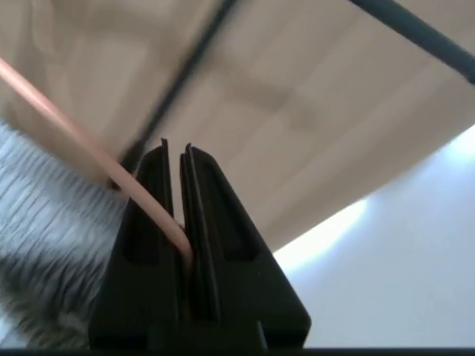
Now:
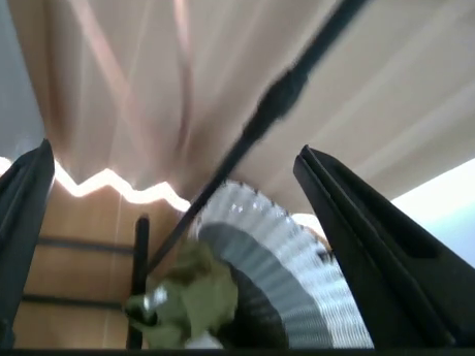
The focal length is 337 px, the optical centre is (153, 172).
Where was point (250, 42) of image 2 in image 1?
[143, 122]
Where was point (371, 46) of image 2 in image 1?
[235, 139]
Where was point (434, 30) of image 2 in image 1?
[275, 134]
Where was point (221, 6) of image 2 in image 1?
[120, 92]
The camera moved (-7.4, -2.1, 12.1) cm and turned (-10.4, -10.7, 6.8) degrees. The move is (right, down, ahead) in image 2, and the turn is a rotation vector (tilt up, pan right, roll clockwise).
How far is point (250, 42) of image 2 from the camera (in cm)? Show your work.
In image 1: (143, 122)
Lens distortion: small
With the camera's turn undone = (143, 122) rotated by (10.4, 10.7, -6.8) degrees = (197, 54)
Disparity in x = 197 − 250 = -53 px
Pixels from centre = 197 − 153 = 44 px
Depth = (focal length × move right − pixels from centre × move ahead) ÷ disparity = (337 × (-7.4) − 44 × 12.1) ÷ (-53) = (-2493.8 − 532.4) ÷ (-53) = -3026.2 ÷ (-53) = 57.1 cm
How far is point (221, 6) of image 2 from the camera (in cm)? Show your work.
In image 1: (120, 92)
Lens distortion: small
With the camera's turn undone = (120, 92) rotated by (10.4, 10.7, -6.8) degrees = (169, 25)
Disparity in x = 169 − 221 = -52 px
Pixels from centre = 169 − 153 = 16 px
Depth = (focal length × move right − pixels from centre × move ahead) ÷ disparity = (337 × (-7.4) − 16 × 12.1) ÷ (-52) = (-2493.8 − 193.6) ÷ (-52) = -2687.4 ÷ (-52) = 51.7 cm
